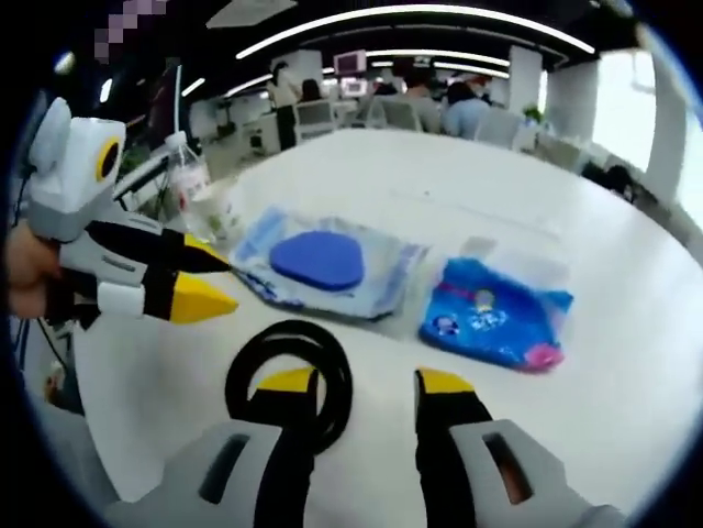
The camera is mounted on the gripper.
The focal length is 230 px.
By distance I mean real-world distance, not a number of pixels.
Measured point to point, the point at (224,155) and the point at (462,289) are 5198 millimetres apart.
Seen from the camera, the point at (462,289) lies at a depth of 182 millimetres.
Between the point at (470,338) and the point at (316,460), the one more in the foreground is the point at (316,460).
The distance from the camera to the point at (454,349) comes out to 165 millimetres.
